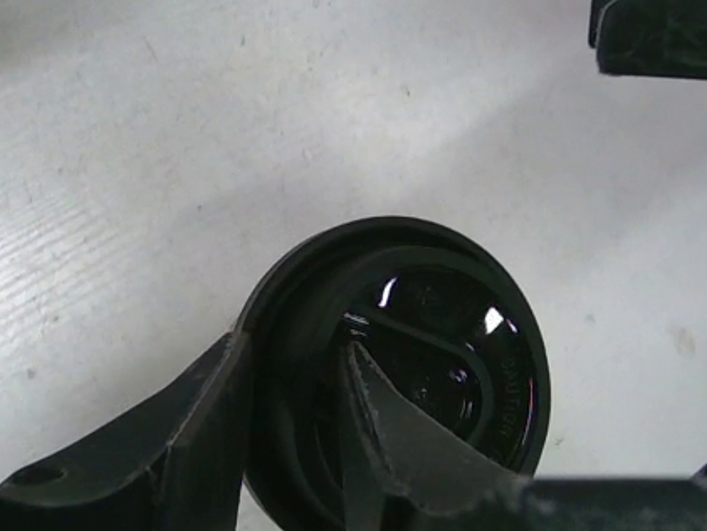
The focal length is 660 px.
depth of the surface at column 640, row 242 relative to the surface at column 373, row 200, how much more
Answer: The surface at column 640, row 242 sits 5.0 cm further back.
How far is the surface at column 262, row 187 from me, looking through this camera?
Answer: I'd estimate 25.5 cm.
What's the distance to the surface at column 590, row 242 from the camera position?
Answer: 31.0 cm from the camera.
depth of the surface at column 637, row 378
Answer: Roughly 31.3 cm.
